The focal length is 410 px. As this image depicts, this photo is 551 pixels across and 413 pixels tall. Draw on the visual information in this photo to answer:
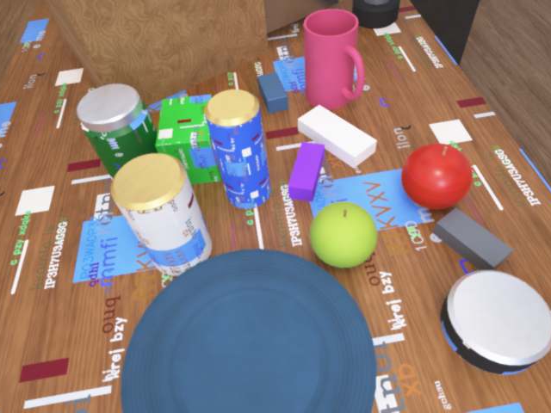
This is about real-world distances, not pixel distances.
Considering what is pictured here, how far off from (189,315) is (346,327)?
14.9 centimetres

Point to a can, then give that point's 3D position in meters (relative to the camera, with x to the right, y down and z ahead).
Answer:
(239,146), at (-0.035, -0.058, 0.396)

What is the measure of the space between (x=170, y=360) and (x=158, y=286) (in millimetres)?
82

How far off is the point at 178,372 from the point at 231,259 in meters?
0.118

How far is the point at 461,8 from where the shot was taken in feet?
4.667

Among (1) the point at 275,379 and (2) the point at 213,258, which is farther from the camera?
(2) the point at 213,258

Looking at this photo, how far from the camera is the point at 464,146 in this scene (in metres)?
0.514

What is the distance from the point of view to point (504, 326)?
338 millimetres

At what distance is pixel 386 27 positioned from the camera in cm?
69.7

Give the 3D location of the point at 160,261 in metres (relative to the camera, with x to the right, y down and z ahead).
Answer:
(-0.114, 0.054, 0.405)

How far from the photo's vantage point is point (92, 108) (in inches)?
16.68

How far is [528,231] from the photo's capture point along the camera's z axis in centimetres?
43.2

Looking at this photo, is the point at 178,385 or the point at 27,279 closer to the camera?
the point at 178,385

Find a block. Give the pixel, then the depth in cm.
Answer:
(273, 93), 57.1 cm

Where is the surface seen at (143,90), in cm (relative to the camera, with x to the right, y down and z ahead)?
(-19.2, -16.8, 59.4)

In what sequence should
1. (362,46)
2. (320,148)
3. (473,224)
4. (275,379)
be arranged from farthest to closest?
(362,46), (320,148), (473,224), (275,379)

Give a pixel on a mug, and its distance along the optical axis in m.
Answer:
[331, 58], 0.514 m

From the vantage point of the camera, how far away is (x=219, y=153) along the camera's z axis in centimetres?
41.2

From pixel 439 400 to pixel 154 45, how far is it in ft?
1.752

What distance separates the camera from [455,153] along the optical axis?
0.420 metres
